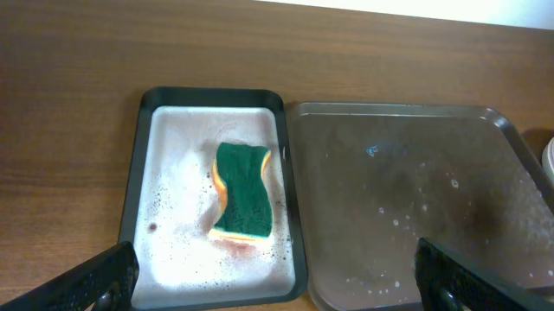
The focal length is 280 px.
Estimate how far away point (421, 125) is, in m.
0.470
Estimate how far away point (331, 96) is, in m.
0.475
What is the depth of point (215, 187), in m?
0.346
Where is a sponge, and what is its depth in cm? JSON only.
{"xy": [245, 223], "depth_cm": 30.4}
